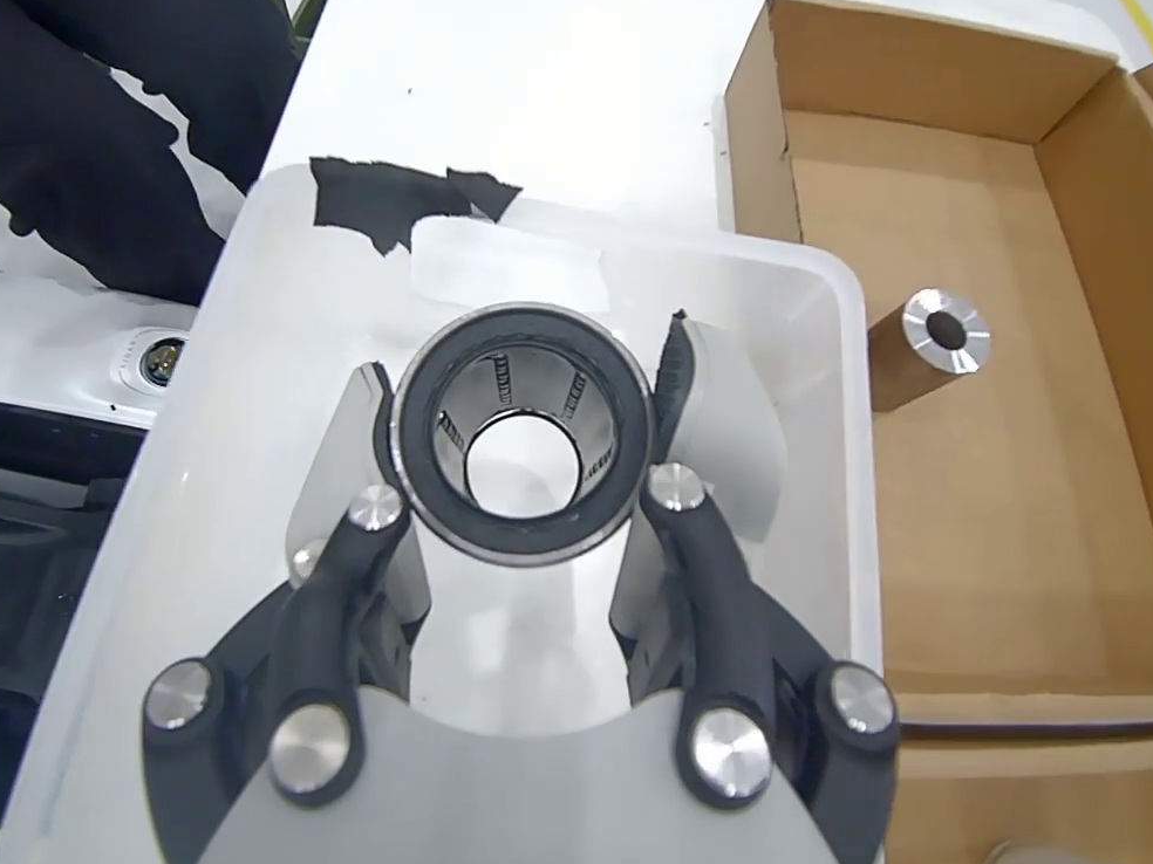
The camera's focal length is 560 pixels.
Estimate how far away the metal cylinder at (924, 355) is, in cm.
22.7
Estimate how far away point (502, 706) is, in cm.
20.7
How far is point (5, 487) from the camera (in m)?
0.55
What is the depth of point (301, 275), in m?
0.21
